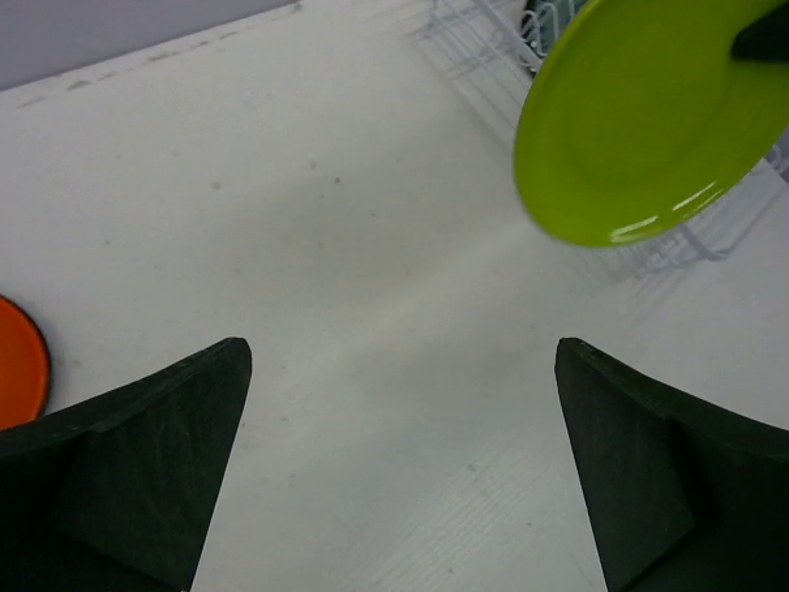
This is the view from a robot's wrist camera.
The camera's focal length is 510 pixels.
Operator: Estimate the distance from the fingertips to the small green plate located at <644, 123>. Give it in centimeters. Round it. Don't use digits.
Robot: eighteen centimetres
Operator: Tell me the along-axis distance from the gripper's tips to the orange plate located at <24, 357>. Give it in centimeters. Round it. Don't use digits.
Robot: ten centimetres
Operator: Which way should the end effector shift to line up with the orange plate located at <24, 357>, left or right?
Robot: left
